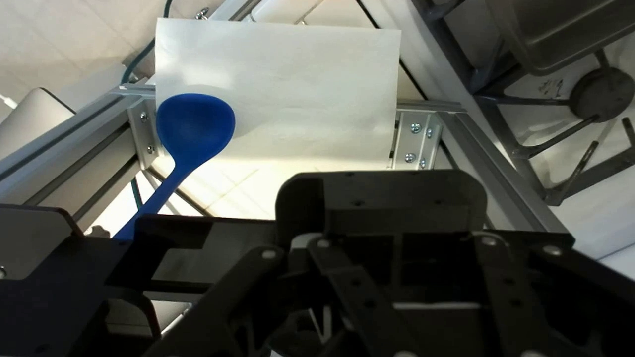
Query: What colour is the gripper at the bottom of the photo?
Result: Black
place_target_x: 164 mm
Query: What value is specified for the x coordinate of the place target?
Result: The x coordinate of the place target is specified as 164 mm.
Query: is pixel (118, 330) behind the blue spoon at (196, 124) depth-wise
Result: Nope
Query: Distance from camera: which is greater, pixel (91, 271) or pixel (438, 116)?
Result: Pixel (438, 116) is more distant.
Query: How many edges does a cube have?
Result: A cube has twelve edges.
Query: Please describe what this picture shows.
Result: The picture shows a blue spoon resting partly on a pale rectangular sheet within a metal frame, with a dark gripper in the foreground and what appears to be a stove at the right.
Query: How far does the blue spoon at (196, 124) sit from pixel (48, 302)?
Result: approx 0.248 m
